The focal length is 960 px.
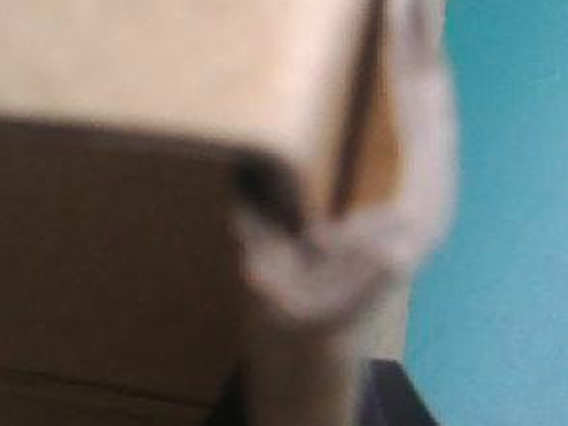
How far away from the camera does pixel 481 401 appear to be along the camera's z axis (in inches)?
9.33

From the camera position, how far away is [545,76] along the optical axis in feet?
0.933

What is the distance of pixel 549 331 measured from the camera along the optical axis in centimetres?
24.4

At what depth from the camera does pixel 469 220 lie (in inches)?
10.33

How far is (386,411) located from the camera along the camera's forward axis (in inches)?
4.05

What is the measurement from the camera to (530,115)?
0.278 m

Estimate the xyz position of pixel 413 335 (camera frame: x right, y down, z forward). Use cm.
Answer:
(3.3, 3.1, 24.7)

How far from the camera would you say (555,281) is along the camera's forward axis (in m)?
0.251

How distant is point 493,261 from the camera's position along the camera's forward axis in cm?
25.6

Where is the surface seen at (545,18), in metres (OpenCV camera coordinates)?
(0.081, -0.060, 0.295)

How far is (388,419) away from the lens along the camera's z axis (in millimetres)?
101
